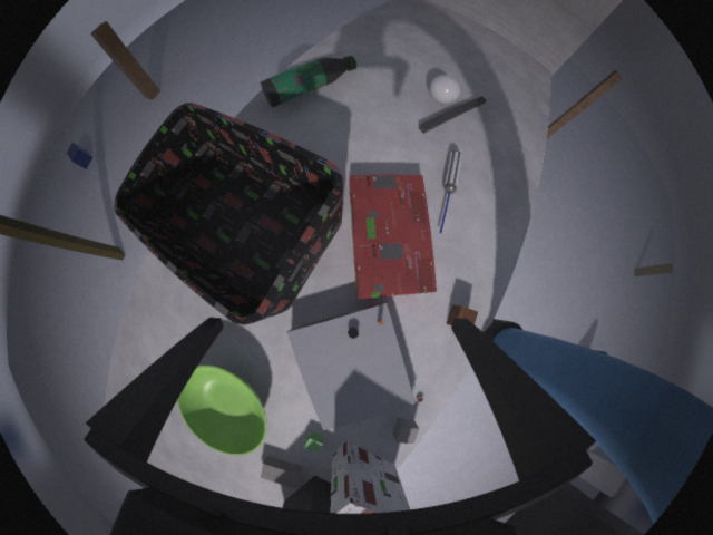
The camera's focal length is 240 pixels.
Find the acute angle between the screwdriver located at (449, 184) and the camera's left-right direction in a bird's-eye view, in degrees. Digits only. 72
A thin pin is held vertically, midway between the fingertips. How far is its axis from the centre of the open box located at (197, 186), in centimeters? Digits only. 19.0
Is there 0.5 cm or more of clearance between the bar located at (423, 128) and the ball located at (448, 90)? Yes.
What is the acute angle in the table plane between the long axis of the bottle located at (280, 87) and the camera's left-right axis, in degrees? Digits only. 31
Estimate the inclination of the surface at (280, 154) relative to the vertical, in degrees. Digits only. 0
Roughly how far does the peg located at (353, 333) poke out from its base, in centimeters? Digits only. 0.8
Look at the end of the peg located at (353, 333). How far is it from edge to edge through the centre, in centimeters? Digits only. 1.3
